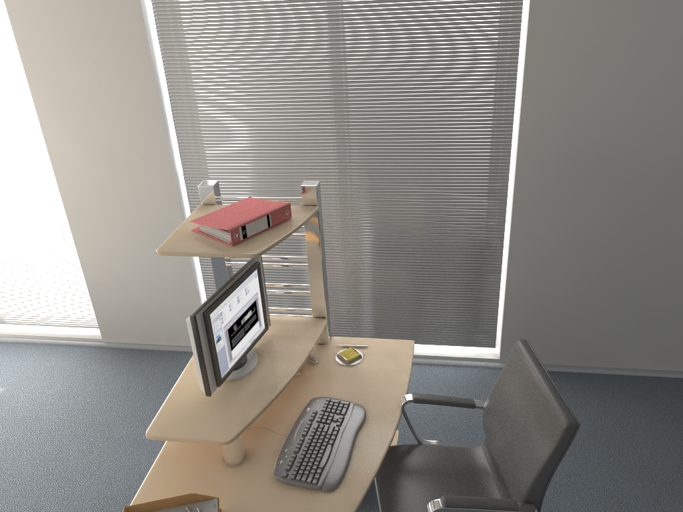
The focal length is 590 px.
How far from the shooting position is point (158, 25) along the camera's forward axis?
326 cm

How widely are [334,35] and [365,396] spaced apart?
187 cm

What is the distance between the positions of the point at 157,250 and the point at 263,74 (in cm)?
144

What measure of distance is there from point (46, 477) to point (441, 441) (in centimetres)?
217

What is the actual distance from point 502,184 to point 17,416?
326 cm

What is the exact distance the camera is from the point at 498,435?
2325 millimetres

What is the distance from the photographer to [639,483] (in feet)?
9.75

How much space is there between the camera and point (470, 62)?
309 cm

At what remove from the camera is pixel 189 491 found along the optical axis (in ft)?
7.10

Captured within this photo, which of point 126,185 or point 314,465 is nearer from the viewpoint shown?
point 314,465

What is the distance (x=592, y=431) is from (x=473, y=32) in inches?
89.1

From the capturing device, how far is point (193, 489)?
7.12 feet

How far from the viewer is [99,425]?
11.7 ft

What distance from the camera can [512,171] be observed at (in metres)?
3.39

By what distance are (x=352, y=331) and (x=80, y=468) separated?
5.94 feet

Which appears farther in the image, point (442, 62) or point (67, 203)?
point (67, 203)

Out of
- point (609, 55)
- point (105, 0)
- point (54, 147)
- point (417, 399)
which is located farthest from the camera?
point (54, 147)

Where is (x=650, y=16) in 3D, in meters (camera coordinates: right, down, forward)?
(1.47, -1.14, 2.81)

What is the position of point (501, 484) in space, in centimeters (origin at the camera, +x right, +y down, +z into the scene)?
(64, 92, 238)

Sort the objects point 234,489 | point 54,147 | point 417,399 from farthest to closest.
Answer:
point 54,147
point 417,399
point 234,489

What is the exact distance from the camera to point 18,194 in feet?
12.8

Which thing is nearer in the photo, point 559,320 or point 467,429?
point 467,429

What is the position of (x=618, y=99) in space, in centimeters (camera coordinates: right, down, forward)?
(141, -80, 300)
